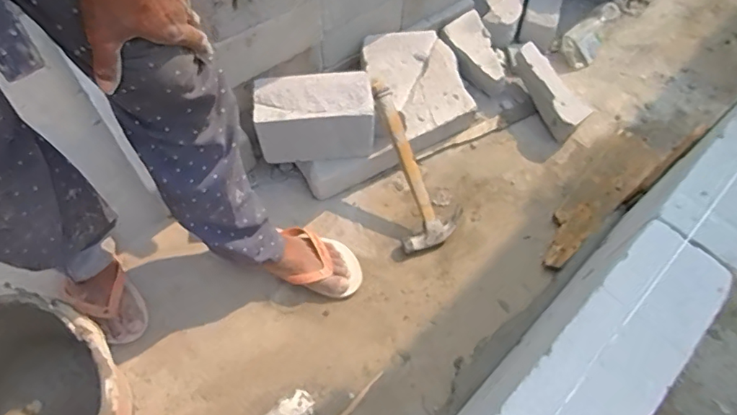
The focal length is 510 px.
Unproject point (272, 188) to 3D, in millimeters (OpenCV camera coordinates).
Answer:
(-194, -38, 1034)

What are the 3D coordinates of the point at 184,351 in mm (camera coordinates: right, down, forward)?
(-314, 246, 871)

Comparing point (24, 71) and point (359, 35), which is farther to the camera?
point (359, 35)

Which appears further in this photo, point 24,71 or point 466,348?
point 466,348

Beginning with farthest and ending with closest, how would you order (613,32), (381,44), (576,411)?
(613,32) > (381,44) > (576,411)

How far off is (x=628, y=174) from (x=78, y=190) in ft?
3.302

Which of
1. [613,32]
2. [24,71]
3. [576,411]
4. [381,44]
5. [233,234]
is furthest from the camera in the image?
[613,32]

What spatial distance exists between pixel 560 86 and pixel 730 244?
60.3 centimetres

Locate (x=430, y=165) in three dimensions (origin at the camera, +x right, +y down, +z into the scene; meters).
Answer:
(0.131, -0.088, 1.068)

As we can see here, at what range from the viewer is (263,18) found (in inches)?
32.11

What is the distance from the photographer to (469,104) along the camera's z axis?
1037 millimetres

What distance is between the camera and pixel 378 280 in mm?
942

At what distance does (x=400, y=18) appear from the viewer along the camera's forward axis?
41.82 inches

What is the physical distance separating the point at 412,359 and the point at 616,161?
23.55 inches

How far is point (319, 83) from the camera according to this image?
876 mm

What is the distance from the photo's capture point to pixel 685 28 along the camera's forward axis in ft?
4.279

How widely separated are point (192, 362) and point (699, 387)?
0.853 m

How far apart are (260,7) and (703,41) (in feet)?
3.753

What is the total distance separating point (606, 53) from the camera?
1248 mm

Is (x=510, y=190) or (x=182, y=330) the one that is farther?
(x=510, y=190)

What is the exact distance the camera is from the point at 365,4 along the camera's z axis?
3.162 ft

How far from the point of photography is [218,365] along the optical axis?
86.2 centimetres

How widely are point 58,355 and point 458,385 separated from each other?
63.3cm
